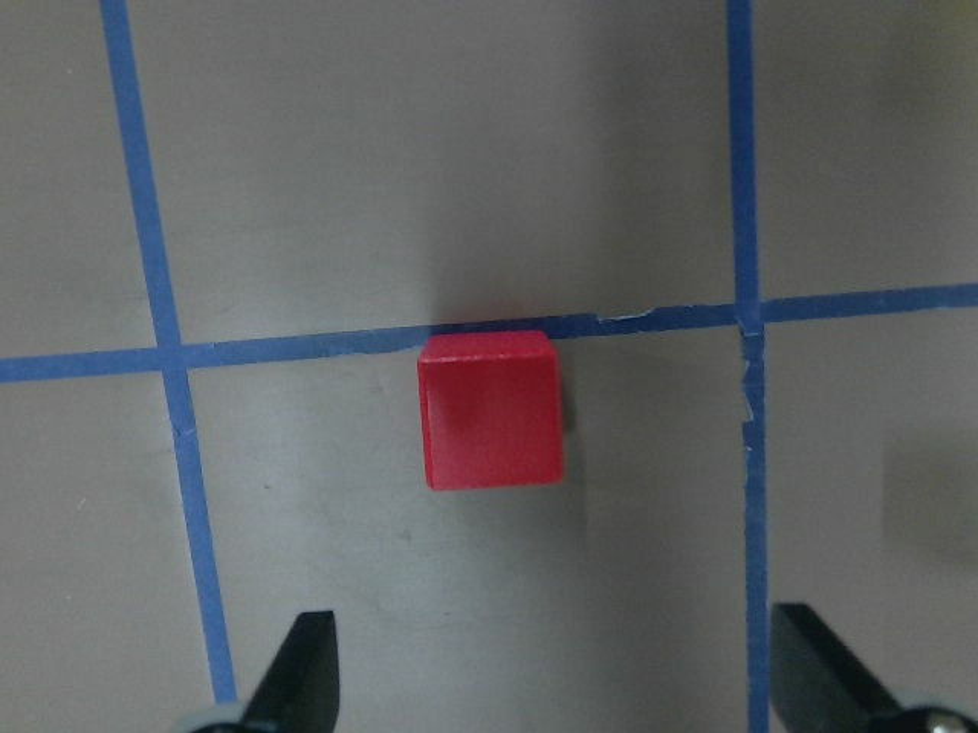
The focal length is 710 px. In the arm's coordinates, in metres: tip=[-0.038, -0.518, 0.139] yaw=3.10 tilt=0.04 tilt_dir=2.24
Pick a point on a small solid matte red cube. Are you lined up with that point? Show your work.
Small solid matte red cube: pixel (491, 385)
Spot straight below the gripper: (522, 492)
Gap right in the image: about -0.011 m
Gap up in the image: about 0.039 m
Image right, in the arm's axes = (cos(yaw), sin(yaw)) = (cos(3.10), sin(3.10)) = (-0.999, 0.042)
Image up, in the arm's axes = (-sin(yaw), cos(yaw)) = (-0.042, -0.999)
Move = gap right * image right + gap up * image up = -0.011 * (-0.999, 0.042) + 0.039 * (-0.042, -0.999) = (0.009, -0.039) m
Goal = tip + move = (-0.038, -0.518) + (0.009, -0.039) = (-0.029, -0.557) m
Distance to move = sqrt(0.009^2 + (-0.039)^2) = 0.040 m
Lined up (within 0.02 m)? 0.040 >= 0.02, so no
